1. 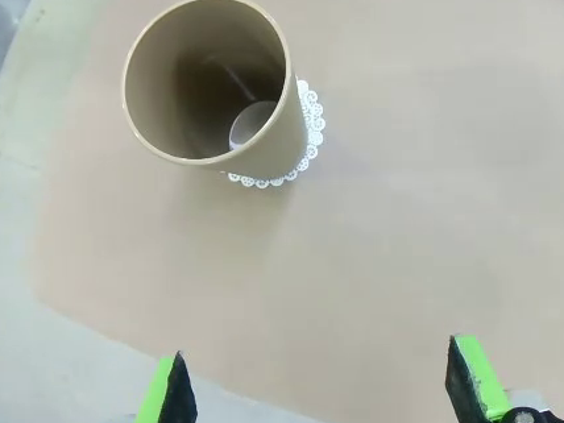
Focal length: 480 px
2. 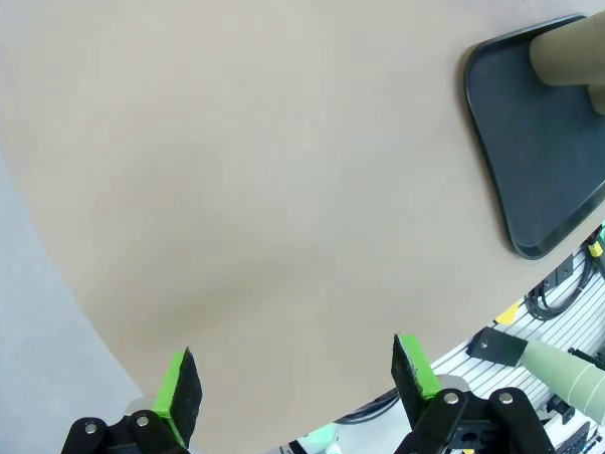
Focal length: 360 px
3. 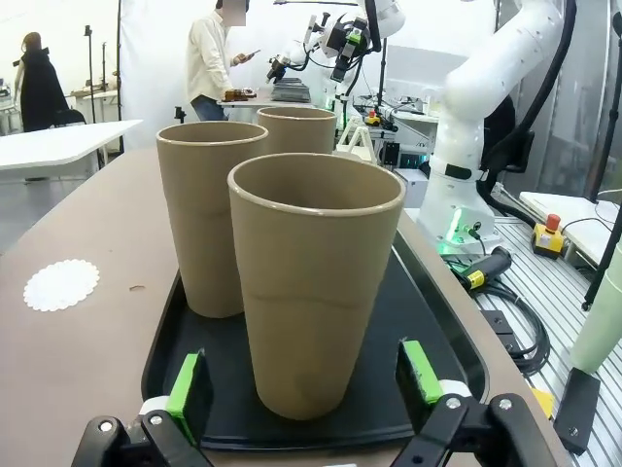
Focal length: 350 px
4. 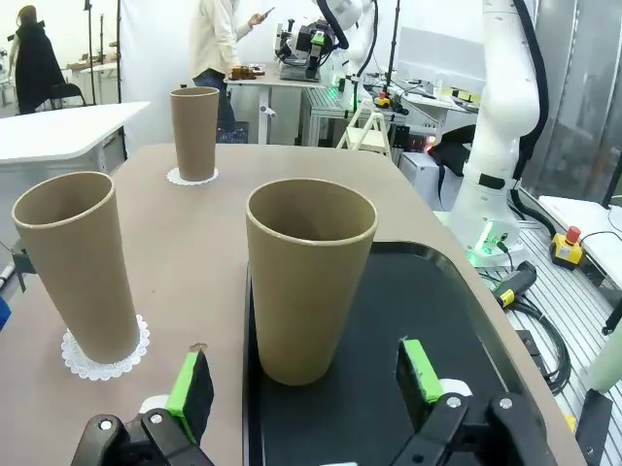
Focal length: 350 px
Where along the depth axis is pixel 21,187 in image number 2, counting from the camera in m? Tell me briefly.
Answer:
0.264 meters from the camera.
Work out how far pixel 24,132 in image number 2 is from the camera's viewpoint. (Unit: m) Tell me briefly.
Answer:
Roughly 0.255 meters from the viewpoint.
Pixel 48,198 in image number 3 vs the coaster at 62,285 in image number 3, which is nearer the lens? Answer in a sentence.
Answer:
The coaster at 62,285 in image number 3 is closer.
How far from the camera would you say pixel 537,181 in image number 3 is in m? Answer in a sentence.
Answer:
I'd say 3.036 meters.
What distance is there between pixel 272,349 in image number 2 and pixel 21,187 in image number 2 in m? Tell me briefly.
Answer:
Looks like 0.288 meters.
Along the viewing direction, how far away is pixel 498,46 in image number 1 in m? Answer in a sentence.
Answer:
That's 0.350 meters.
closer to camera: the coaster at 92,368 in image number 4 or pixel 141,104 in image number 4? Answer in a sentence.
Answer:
That's the coaster at 92,368 in image number 4.
